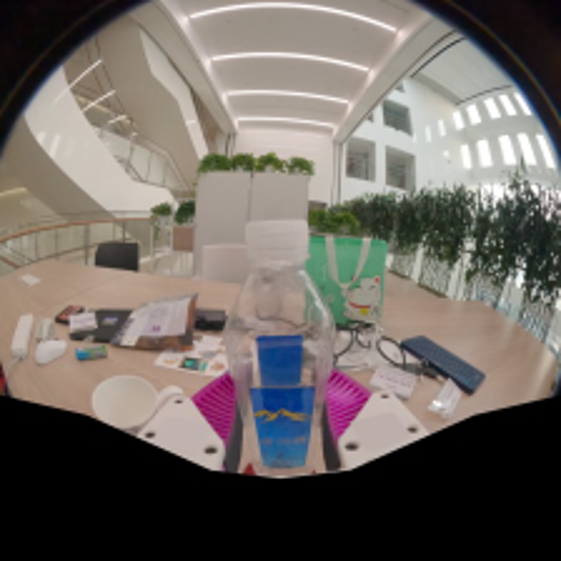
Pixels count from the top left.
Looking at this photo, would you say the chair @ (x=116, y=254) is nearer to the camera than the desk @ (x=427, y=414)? No.
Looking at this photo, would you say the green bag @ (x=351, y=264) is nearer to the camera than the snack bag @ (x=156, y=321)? No.
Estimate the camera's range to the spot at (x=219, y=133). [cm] Around 640 cm.
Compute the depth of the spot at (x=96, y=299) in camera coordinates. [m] It's 0.58 m away.
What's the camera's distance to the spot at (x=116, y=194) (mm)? Depth: 3455 mm.
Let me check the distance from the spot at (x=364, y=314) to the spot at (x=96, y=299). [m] Straight line: 0.92 m.
